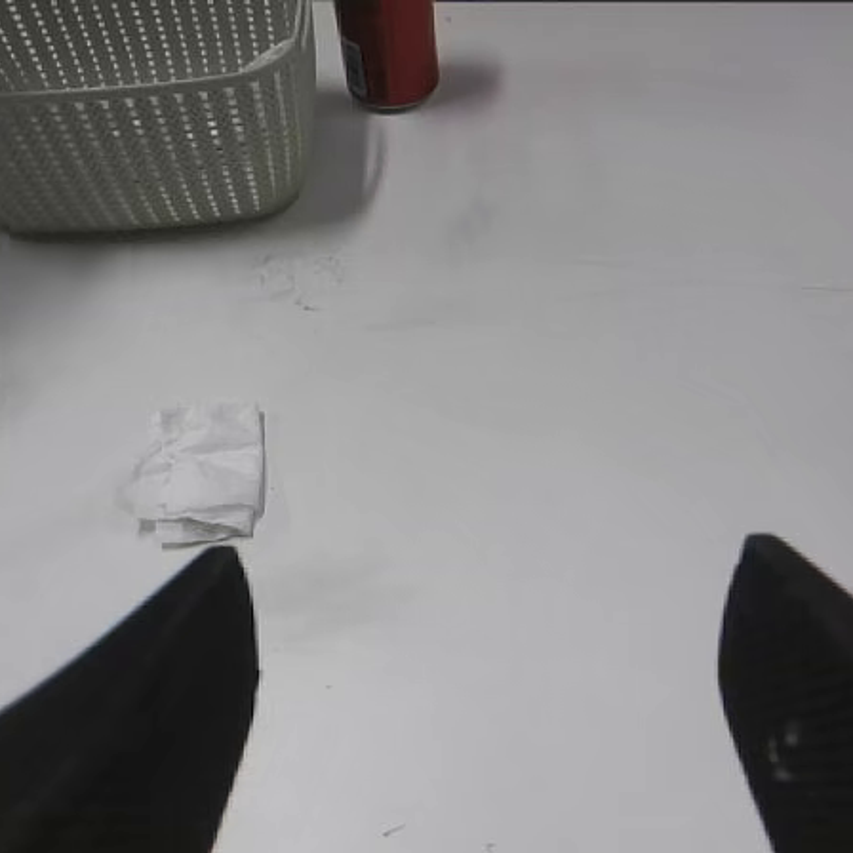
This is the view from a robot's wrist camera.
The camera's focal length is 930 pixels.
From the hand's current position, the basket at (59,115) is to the left.
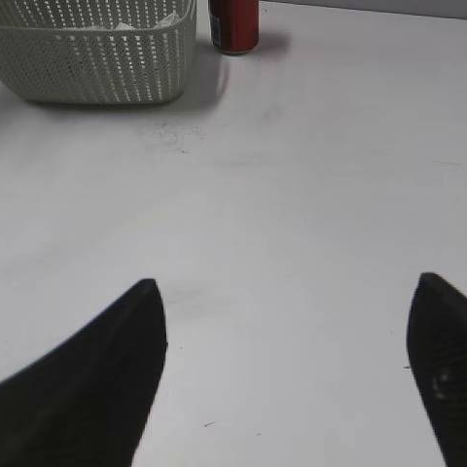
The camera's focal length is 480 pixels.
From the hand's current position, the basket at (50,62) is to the left.
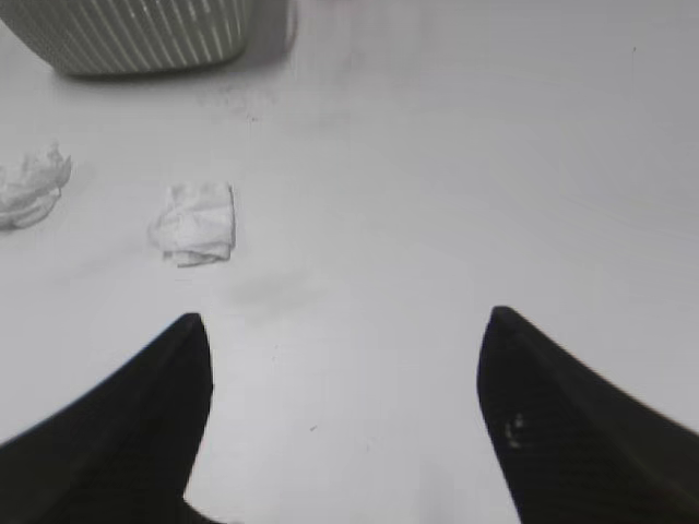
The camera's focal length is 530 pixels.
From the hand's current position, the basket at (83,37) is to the left.
